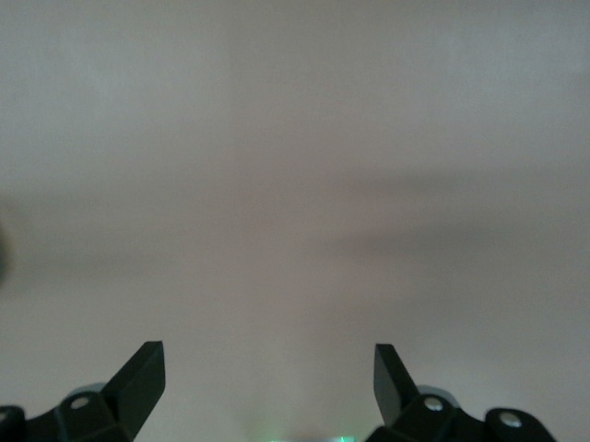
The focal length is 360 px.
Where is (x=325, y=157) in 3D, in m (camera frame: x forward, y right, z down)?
(0.509, 0.041, -0.092)

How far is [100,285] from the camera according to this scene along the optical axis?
0.542m

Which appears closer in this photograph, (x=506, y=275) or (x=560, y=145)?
(x=560, y=145)

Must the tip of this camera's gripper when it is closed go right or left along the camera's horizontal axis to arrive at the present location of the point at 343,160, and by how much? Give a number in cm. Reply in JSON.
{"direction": "right", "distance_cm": 7.7}

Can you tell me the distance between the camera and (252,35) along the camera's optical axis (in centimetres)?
46.3

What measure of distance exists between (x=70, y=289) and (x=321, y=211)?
40.1 centimetres

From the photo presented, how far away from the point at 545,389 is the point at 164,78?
2.656 feet

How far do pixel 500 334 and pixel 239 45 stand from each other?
24.06 inches

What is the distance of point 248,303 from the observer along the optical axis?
562 mm

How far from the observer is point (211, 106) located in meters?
0.483

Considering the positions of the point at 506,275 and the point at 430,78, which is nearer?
the point at 430,78

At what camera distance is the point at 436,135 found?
1.671 feet

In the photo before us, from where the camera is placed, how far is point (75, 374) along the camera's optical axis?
0.580m

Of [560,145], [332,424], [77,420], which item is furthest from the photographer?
[332,424]

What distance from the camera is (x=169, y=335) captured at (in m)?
0.570

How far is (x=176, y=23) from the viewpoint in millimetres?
455

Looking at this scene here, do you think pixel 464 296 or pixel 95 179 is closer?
pixel 95 179

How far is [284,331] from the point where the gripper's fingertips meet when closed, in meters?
0.430

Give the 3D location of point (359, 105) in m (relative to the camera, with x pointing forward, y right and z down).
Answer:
(0.493, 0.085, -0.162)

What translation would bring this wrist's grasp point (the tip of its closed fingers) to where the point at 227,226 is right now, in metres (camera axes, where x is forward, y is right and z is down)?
(0.362, -0.092, -0.053)

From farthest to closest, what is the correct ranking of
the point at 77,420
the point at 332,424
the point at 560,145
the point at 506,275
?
the point at 332,424
the point at 506,275
the point at 560,145
the point at 77,420

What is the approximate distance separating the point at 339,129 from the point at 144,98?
10.57 inches

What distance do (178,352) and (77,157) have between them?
0.333m

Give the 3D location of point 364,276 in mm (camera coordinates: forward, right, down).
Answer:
(560, 105, 85)

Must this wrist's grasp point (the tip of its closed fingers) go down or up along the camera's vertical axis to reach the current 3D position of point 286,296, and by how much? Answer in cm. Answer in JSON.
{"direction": "down", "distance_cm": 5.8}

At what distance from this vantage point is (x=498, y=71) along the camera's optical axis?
0.491 m

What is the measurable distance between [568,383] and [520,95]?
1.692 ft
